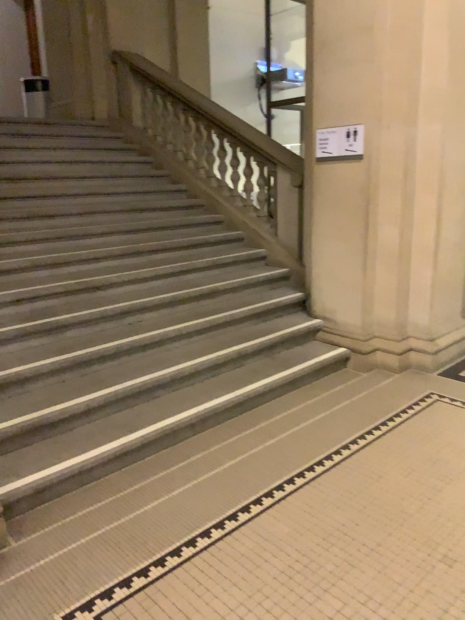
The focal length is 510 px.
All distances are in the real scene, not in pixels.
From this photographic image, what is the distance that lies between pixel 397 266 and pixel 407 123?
1.03 m

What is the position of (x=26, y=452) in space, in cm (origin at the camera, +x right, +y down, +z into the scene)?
(-103, 75, 259)

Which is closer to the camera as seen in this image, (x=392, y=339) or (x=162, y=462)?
(x=162, y=462)

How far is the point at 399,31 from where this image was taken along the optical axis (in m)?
3.51

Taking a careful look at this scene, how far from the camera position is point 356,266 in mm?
3947

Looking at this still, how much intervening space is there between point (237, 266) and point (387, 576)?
311 cm

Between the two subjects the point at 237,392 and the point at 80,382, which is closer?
the point at 80,382

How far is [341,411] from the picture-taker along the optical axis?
3318 millimetres

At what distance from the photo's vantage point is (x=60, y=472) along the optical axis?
2498 mm

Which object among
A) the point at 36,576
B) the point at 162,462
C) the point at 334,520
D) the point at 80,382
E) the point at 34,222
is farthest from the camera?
the point at 34,222

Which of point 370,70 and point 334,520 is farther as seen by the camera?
point 370,70

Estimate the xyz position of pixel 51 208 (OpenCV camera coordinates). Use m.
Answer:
(-1.61, -0.84, 4.57)

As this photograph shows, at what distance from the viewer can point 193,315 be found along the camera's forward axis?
395 centimetres

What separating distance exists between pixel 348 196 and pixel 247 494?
2361mm

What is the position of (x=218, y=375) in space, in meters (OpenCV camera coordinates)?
(-0.09, 0.49, 3.48)

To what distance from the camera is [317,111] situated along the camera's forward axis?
394 centimetres

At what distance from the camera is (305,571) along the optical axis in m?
1.99

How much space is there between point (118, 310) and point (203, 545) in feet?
6.58

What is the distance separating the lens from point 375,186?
149 inches

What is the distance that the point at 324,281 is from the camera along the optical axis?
13.8 feet

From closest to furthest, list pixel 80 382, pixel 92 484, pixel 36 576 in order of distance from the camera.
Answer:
1. pixel 36 576
2. pixel 92 484
3. pixel 80 382

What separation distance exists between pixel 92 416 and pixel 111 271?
151cm

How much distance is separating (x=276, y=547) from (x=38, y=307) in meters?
2.27
